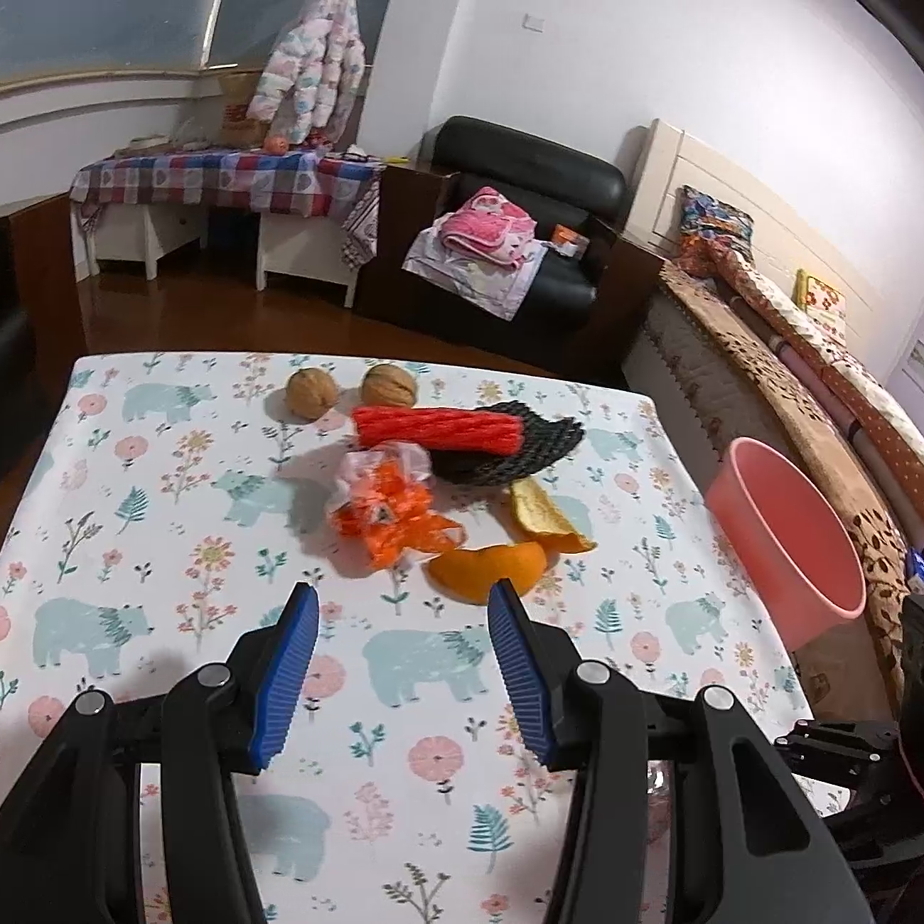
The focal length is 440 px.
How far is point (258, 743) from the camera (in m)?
0.064
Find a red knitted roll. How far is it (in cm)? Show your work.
Location: (436, 428)
Opposite edges: (355, 425), (522, 434)
Size in the image = sqrt((522 - 355)**2 + (434 - 425)**2) = 167 px
Actual size ~ 8.6 cm
Depth = focal length * actual size / size in the image = 440 * 8.6 / 167 = 22.7 cm
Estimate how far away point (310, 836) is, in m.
0.124
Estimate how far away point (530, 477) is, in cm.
26.7
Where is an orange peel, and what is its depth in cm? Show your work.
Location: (463, 572)
Opposite edges: (433, 580), (544, 569)
Size in the image = sqrt((544 - 433)**2 + (580 - 569)**2) = 112 px
Actual size ~ 5.9 cm
Depth = focal length * actual size / size in the image = 440 * 5.9 / 112 = 23.2 cm
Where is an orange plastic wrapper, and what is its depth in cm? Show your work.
Location: (380, 505)
Opposite edges: (375, 448), (405, 553)
Size in the image = sqrt((405 - 375)**2 + (553 - 448)**2) = 109 px
Actual size ~ 5.4 cm
Depth = focal length * actual size / size in the image = 440 * 5.4 / 109 = 21.8 cm
